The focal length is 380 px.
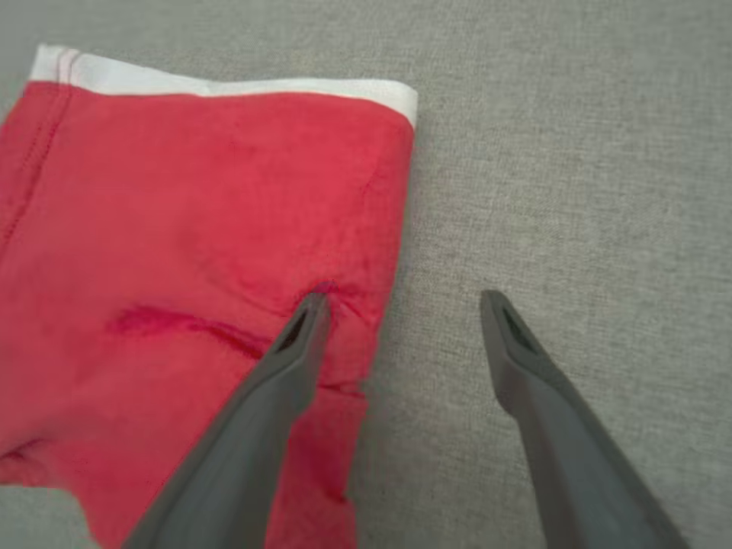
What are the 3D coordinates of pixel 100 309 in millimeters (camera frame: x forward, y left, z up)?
(118, 81, -11)

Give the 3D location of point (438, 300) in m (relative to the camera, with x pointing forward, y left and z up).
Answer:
(0.128, -0.025, -0.009)

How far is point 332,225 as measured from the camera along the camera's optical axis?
0.113 meters

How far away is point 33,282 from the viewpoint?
0.409 feet

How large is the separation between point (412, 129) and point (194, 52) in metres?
0.156

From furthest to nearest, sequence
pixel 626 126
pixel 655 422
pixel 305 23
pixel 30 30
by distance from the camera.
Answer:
pixel 30 30 > pixel 305 23 > pixel 626 126 > pixel 655 422

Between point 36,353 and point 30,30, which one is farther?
point 30,30

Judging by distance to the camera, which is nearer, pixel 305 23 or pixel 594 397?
pixel 594 397

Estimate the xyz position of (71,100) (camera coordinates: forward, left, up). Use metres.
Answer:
(0.148, 0.114, 0.068)

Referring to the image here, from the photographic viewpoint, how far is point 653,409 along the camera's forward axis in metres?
0.101

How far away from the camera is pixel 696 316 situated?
10.5 cm

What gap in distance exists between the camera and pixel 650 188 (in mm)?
120

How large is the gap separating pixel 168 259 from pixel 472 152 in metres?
0.112

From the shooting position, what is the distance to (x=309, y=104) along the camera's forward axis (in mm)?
126

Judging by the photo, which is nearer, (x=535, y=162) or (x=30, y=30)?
(x=535, y=162)

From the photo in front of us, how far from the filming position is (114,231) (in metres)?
0.122

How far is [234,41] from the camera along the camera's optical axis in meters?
0.205

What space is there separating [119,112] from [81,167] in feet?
0.080

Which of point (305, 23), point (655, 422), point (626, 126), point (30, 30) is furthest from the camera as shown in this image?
point (30, 30)

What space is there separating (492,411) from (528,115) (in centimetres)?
11.0

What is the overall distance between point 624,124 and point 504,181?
4.8cm

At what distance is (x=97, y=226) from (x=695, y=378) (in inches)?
7.41

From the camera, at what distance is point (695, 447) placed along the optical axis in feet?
0.315
